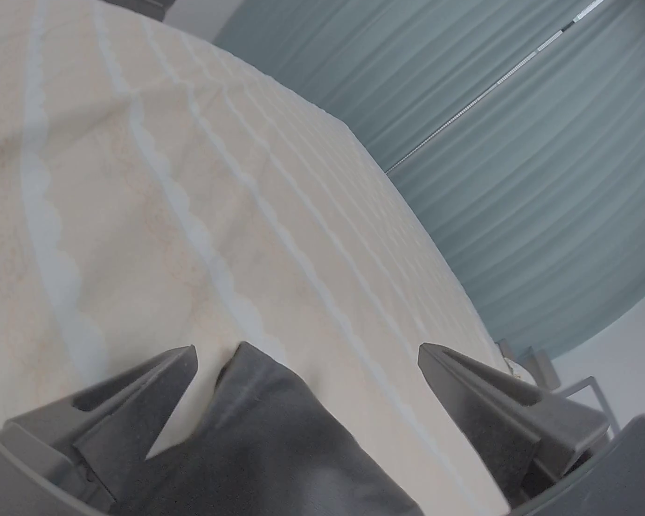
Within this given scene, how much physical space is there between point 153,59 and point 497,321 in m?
1.83

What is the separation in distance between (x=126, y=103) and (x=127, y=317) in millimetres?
156

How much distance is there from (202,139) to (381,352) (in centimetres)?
24.5

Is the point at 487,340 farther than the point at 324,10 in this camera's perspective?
No

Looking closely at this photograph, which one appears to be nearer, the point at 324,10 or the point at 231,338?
the point at 231,338

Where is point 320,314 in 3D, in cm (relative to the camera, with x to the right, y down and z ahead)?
(-0.1, 4.2, 17.8)

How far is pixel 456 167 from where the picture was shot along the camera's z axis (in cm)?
112.8

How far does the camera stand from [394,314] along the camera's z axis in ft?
0.92

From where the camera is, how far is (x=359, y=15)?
97.2cm

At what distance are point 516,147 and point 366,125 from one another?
81.6 cm

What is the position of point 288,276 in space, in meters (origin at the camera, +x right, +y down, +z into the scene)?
(-0.024, 0.013, 0.175)

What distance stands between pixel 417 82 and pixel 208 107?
4.204 ft

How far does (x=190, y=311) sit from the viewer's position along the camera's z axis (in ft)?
0.34

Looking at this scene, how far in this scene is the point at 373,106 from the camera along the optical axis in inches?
45.60

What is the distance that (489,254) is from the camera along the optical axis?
1.21 m

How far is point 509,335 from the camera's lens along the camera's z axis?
1322 millimetres

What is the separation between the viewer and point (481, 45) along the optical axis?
2.735ft

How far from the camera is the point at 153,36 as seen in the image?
0.19 meters

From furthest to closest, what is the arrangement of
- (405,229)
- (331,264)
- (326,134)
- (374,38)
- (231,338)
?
(374,38) → (405,229) → (326,134) → (331,264) → (231,338)

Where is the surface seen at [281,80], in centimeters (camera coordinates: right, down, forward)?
(-24.8, -112.2, 127.3)

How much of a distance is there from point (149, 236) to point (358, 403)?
16.7cm

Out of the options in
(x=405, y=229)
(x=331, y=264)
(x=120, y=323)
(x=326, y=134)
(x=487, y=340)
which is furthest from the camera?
(x=487, y=340)

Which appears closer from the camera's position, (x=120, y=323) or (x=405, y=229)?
(x=120, y=323)
